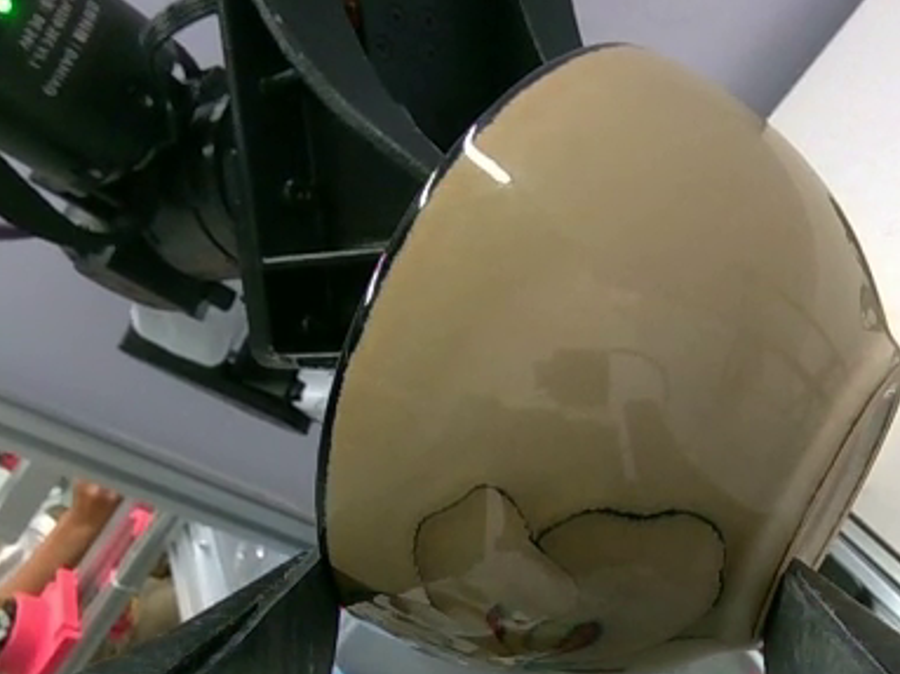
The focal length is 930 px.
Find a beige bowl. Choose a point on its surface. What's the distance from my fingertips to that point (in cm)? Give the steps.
Where the fingertips would meet: at (547, 579), depth ≈ 14.9 cm
Beige bowl: at (616, 393), depth ≈ 11.9 cm
Ahead = object depth − fingertip depth = 11.9 − 14.9 = -3.0 cm
Right of the fingertips ≈ 1.0 cm
Down from the fingertips ≈ -2.8 cm
Total distance = √(ahead² + right² + down²) = √((-3.0)² + 1.0² + (-2.8)²) = 4.2 cm
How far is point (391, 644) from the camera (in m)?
0.797
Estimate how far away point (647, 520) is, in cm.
12.4
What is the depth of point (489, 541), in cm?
12.3
